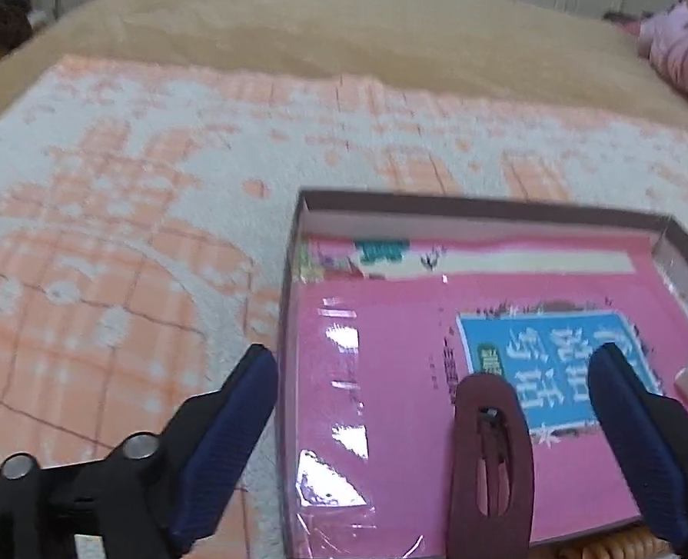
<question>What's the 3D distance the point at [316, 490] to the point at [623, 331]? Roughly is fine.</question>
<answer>219 mm</answer>
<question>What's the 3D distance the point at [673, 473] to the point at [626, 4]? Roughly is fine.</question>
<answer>3145 mm</answer>
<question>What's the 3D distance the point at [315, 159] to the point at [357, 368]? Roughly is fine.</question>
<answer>214 mm</answer>
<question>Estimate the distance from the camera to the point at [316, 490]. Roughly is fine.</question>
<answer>199 mm</answer>
